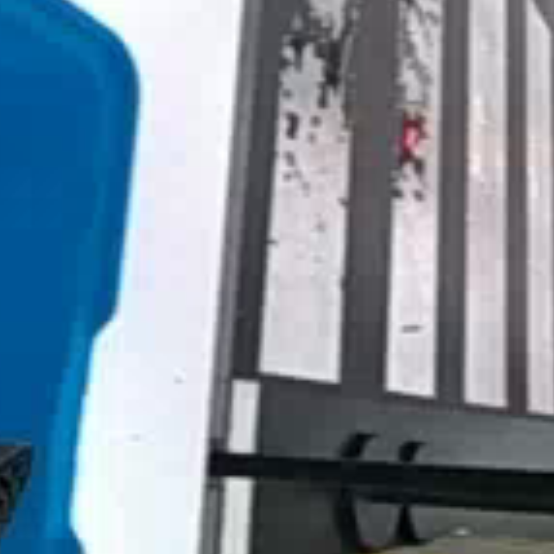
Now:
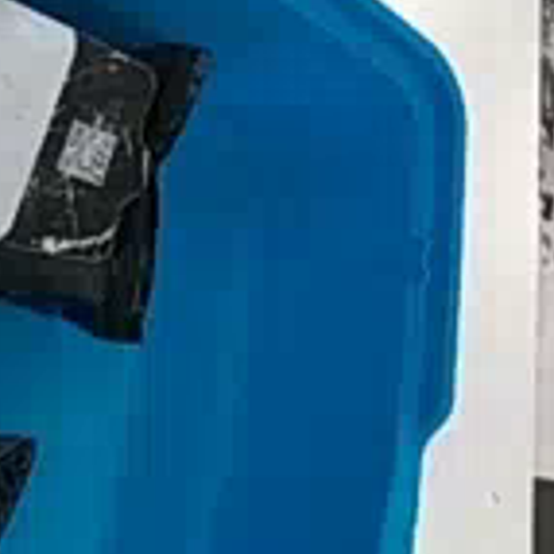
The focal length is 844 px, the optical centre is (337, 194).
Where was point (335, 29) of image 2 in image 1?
[27, 20]
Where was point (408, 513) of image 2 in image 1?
[78, 386]
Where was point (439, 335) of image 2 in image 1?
[108, 257]
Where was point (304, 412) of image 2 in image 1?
[0, 315]
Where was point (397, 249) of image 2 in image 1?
[77, 192]
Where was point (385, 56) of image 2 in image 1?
[71, 41]
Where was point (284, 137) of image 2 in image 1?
out of view
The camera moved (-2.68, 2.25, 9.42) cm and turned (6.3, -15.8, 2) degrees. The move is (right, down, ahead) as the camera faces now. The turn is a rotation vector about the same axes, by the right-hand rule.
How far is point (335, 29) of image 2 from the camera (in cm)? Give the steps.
In image 1: (27, 20)
Lens distortion: small
Corrected for the turn = (27, 20) rotated by (-6.3, 15.8, -2) degrees = (272, 129)
Shift in y = 129 − 29 = 100 px
Pixels from centre = 129 − 194 = -65 px
Depth = (focal length × move down − pixels from centre × move ahead) ÷ shift = (844 × 2.25 − (-65) × 9.42) ÷ 100 = (1899 − (-612.3)) ÷ 100 = 2511.3 ÷ 100 = 25.1 cm
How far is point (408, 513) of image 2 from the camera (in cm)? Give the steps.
In image 1: (78, 386)
Lens distortion: small
Corrected for the turn = (78, 386) rotated by (-6.3, 15.8, -2) degrees = (323, 481)
Shift in x = 323 − 408 = -85 px
Pixels from centre = 323 − 337 = -14 px
Depth = (focal length × move right − pixels from centre × move ahead) ÷ shift = (844 × (-2.68) − (-14) × 9.42) ÷ (-85) = (-2261.92 − (-131.88)) ÷ (-85) = -2130.04 ÷ (-85) = 25.1 cm
